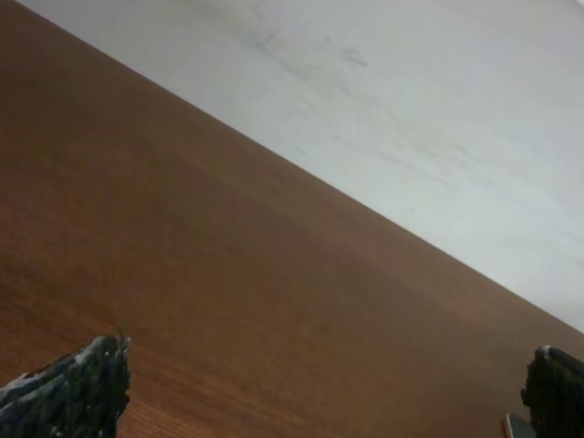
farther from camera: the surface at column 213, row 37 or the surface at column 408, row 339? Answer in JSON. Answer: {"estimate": "surface at column 213, row 37"}
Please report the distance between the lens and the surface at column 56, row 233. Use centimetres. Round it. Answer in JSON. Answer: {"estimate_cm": 34}
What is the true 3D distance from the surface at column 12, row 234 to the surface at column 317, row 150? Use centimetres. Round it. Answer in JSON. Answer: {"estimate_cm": 40}
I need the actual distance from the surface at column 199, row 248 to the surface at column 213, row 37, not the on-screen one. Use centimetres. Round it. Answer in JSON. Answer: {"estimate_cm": 34}
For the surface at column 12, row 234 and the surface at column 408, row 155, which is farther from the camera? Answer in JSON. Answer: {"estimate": "surface at column 408, row 155"}
